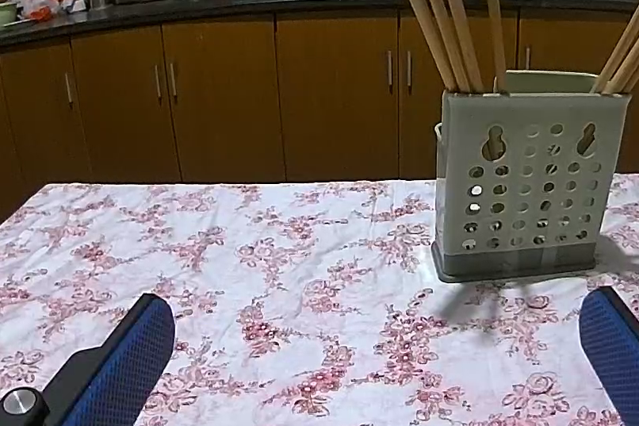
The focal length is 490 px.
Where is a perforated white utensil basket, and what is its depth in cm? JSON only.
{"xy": [522, 209], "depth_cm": 34.1}
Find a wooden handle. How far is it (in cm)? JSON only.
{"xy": [468, 45], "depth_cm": 28.1}
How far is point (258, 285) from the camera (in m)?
0.352
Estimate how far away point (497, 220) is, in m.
0.342
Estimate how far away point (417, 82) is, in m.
1.541
